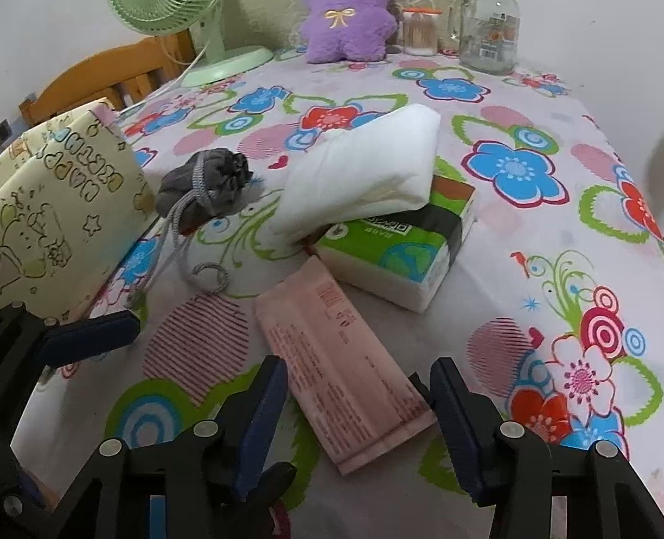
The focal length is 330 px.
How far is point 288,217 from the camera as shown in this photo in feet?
0.550

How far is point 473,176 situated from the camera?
0.209 metres

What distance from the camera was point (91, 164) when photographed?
15.5 centimetres

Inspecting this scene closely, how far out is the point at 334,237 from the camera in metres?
0.151

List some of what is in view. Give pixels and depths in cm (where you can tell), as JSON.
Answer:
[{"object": "green tissue pack", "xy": [399, 251], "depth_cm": 13.7}, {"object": "glass jar", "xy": [489, 31]}, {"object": "small tub", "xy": [421, 34], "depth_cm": 40.8}, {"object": "pink packet", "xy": [345, 365], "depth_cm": 12.5}, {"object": "white folded cloth", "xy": [366, 169], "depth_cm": 13.9}, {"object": "grey drawstring pouch", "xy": [204, 188], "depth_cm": 18.9}]

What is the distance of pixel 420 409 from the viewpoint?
109mm

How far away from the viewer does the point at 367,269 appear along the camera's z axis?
0.464 ft

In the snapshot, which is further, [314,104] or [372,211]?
[314,104]

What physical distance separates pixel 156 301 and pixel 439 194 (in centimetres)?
16.3

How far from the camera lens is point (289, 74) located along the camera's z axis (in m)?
0.416

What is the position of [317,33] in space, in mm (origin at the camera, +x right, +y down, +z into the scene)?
(-29, -349, 404)

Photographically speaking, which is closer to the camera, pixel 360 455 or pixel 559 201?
pixel 360 455

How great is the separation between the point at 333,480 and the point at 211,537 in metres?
0.072

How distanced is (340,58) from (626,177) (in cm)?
41.2

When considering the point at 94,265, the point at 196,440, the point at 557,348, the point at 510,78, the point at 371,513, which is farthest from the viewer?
the point at 510,78

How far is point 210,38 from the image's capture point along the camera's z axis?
0.453 metres

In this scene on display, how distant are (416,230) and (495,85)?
1.071 ft

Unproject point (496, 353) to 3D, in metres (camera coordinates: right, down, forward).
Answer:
(0.070, 0.036, 0.128)
